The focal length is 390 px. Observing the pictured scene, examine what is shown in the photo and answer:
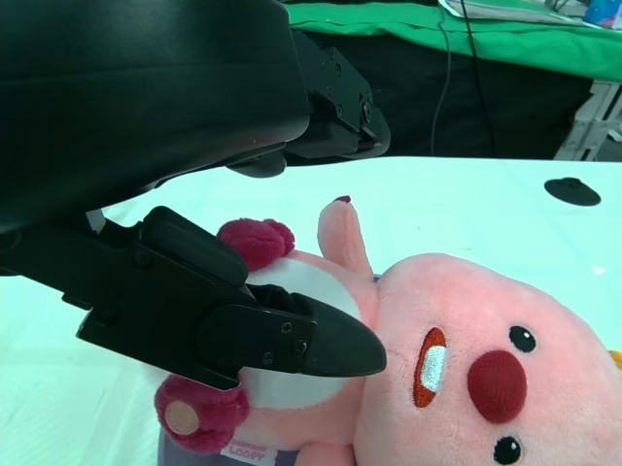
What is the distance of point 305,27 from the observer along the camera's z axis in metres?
0.645

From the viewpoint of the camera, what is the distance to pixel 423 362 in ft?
0.446

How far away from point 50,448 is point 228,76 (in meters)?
0.229

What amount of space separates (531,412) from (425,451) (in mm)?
38

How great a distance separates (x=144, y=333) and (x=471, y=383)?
10.6 cm

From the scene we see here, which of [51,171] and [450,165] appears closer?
[51,171]

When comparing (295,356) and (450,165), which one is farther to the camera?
(450,165)

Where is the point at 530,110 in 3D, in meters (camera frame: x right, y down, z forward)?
(0.413, -0.238, 0.738)

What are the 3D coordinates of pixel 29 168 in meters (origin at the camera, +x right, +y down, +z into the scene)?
(-0.040, -0.009, 0.054)

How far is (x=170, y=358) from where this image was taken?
0.279 ft

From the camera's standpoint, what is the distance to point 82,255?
0.241 ft

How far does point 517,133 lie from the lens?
76.5 cm

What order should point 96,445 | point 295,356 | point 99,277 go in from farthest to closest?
1. point 96,445
2. point 295,356
3. point 99,277

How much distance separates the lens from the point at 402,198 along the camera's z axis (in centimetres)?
41.8

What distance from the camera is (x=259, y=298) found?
0.105 metres

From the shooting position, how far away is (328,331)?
0.349 feet

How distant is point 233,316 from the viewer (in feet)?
0.294

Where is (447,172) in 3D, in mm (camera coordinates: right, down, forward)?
(160, -75, 471)

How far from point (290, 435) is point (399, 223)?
10.79 inches

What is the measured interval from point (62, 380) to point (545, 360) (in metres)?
0.255

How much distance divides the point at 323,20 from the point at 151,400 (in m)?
0.642

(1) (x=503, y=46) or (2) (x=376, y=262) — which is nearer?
(2) (x=376, y=262)

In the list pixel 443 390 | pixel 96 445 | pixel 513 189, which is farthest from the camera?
pixel 513 189
